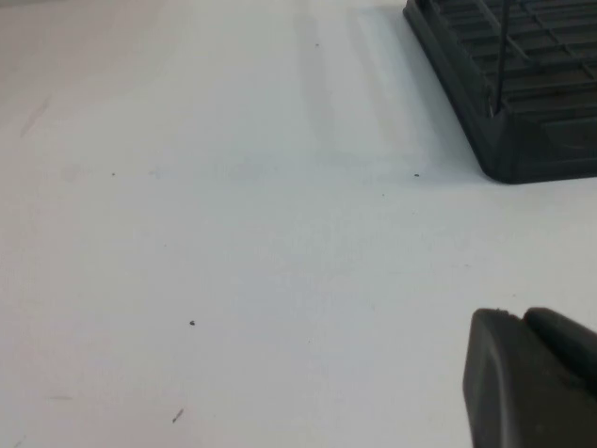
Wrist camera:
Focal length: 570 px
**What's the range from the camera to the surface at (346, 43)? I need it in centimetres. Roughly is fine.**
Estimated at 57 cm.

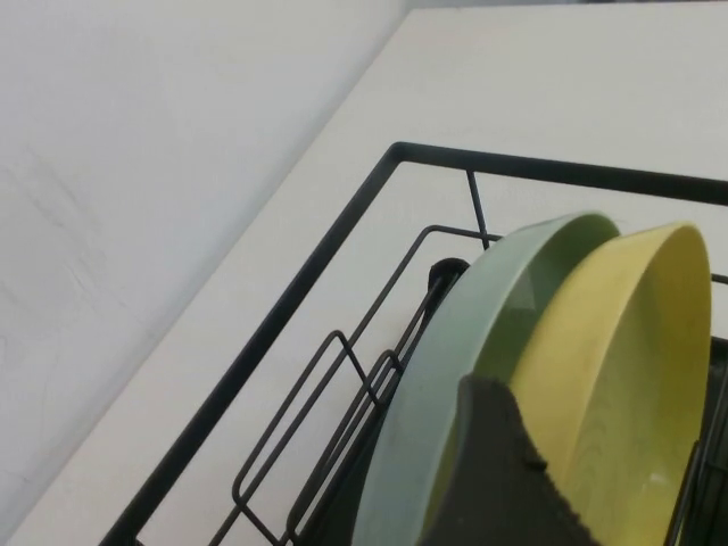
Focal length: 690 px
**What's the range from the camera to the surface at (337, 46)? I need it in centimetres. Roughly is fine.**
Estimated at 62 cm.

